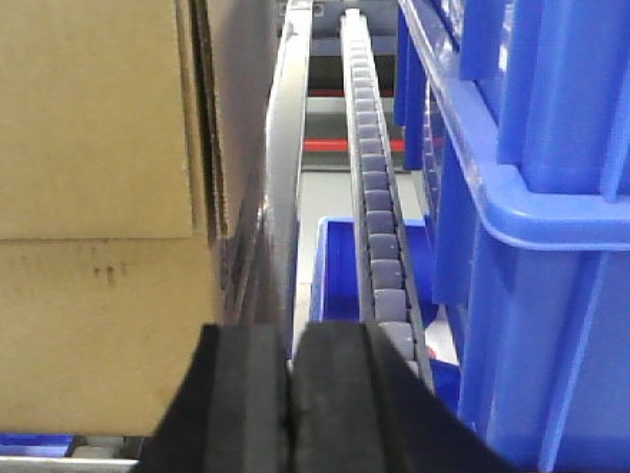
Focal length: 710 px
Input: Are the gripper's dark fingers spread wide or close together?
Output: Close together
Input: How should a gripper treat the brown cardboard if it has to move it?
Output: Grip gently to avoid crushing it.
Input: Compare the depth of the grey roller track located at (377, 174) and the spot at (214, 314). Which is farther? Reply in plain English.
Output: In this photo, of the grey roller track located at (377, 174) and the spot at (214, 314), the more distant one is the grey roller track located at (377, 174).
Input: I want to know how far the spot at (122, 379) is from the spot at (62, 307). Reply in plain English.
Output: The spot at (122, 379) and the spot at (62, 307) are 4.6 cm apart.
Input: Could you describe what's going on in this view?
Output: A dark gripper points into a narrow gap between brown cardboard on the left and blue plastic bins on the right. A metal rail and a strip of small grey rollers run away from the camera through the gap. More blue plastic and a red horizontal bar can be seen further back.
